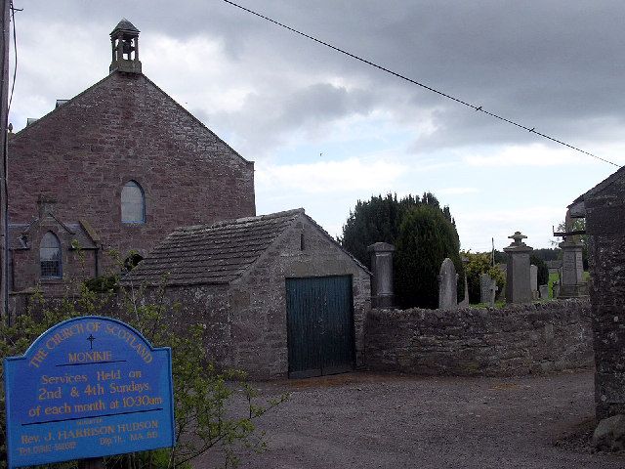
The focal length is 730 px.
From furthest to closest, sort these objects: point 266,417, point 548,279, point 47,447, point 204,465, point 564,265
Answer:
point 548,279
point 564,265
point 266,417
point 204,465
point 47,447

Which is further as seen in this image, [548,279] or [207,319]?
[548,279]

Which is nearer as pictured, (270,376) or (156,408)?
(156,408)

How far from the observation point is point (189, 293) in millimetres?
15609

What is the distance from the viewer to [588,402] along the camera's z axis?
11.6 meters

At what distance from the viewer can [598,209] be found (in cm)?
937

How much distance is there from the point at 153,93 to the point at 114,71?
1.64 metres

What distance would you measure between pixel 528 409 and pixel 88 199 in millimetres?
18755

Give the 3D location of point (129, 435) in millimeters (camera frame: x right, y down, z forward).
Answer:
(-1217, 1333, 4844)

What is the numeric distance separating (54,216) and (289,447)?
56.0 ft

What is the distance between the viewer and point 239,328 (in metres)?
14.8

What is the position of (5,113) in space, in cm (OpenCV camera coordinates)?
(-284, -111, 674)

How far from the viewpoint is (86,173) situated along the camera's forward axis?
2578cm

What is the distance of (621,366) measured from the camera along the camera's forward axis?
902 centimetres

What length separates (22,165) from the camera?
2450 centimetres

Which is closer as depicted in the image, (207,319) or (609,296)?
(609,296)

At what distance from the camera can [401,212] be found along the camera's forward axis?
95.3 ft

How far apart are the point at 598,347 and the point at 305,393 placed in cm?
601

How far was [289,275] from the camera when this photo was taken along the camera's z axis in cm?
1556

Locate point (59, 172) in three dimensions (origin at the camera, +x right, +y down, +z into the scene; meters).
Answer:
(-8.76, -2.14, 25.19)

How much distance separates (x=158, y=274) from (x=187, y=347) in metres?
10.7

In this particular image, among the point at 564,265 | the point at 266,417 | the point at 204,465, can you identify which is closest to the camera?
the point at 204,465

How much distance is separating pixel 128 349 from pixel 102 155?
2238 centimetres
